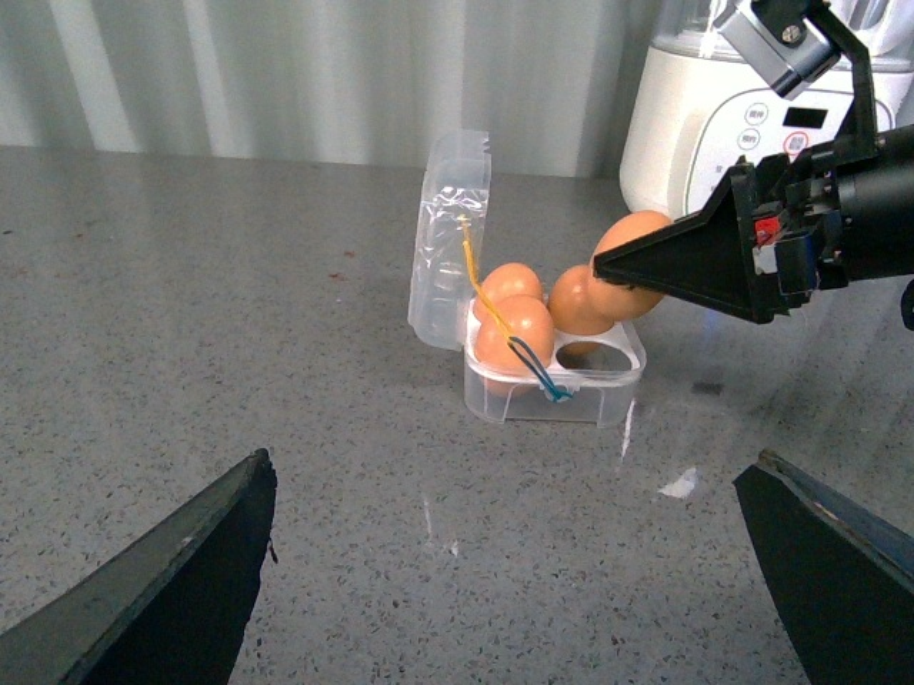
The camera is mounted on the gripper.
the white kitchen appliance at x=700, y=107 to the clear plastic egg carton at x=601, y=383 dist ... 29.2 cm
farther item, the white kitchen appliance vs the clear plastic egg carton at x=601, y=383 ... The white kitchen appliance
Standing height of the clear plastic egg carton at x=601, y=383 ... 3.5 cm
